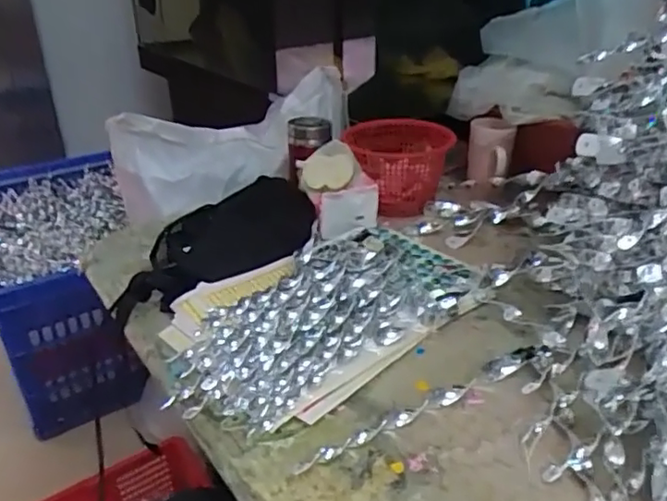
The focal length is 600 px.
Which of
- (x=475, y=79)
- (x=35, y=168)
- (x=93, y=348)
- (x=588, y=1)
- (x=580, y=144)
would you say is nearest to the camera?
(x=580, y=144)

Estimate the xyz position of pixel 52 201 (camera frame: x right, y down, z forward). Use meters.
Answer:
(-0.829, -0.143, 1.775)

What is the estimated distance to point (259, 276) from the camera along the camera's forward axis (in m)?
0.79

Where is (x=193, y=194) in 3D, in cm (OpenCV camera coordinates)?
(-24.2, -9.7, 104.1)

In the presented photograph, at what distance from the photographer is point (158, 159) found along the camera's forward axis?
102.7 centimetres

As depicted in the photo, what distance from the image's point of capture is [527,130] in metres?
1.04

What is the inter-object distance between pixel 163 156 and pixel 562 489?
0.80 metres

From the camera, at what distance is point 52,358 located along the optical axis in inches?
55.68

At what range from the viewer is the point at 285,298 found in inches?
26.22

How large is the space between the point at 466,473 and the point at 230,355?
245 mm

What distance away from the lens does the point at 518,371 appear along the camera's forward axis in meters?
0.64

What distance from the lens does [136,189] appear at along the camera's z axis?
41.47 inches

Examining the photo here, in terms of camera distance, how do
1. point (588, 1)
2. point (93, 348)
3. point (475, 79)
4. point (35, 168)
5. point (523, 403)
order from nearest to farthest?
1. point (523, 403)
2. point (588, 1)
3. point (475, 79)
4. point (93, 348)
5. point (35, 168)

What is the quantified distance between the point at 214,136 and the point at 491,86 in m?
0.53

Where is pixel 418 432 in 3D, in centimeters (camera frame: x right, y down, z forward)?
(8.1, 17.2, 57.2)

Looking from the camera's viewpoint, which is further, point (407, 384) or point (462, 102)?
point (462, 102)

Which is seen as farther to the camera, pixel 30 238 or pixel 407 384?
pixel 30 238

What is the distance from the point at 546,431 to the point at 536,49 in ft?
2.69

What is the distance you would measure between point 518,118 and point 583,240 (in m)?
0.41

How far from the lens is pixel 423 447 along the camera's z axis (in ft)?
1.82

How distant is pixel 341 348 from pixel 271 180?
0.41 m

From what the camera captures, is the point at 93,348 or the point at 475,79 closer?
the point at 475,79

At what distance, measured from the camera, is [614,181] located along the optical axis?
71.6cm
